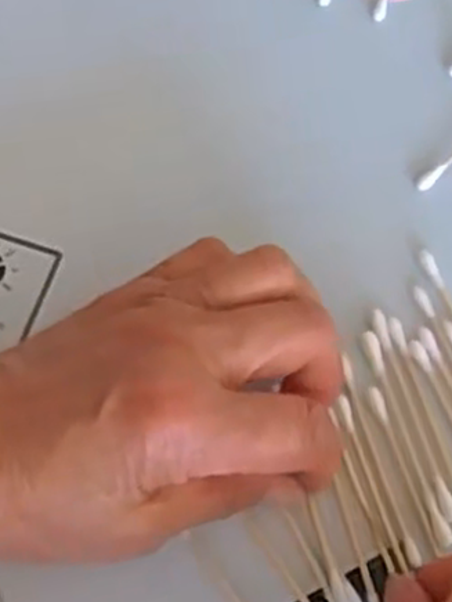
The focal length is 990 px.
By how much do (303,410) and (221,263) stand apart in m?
0.051

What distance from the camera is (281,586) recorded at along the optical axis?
321mm

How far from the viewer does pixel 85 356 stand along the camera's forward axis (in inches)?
11.23

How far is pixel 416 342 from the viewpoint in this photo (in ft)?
1.094

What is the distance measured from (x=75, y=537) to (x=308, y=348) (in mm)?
84

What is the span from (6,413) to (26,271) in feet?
0.286

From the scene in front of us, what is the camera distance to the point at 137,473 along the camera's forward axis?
270 millimetres

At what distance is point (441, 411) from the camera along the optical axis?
32.6 cm

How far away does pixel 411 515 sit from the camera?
319 millimetres

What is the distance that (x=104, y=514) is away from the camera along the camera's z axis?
0.913ft

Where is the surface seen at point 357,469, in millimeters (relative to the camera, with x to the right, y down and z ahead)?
(43, 55, 326)

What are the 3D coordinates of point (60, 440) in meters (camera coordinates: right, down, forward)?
(-0.044, 0.037, 0.272)

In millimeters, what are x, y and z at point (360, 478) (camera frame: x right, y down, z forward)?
(44, 58, 325)

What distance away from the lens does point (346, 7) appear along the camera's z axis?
375 millimetres

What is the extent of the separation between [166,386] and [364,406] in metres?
0.087

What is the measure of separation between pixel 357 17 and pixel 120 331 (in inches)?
6.53

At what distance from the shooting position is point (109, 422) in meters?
0.270
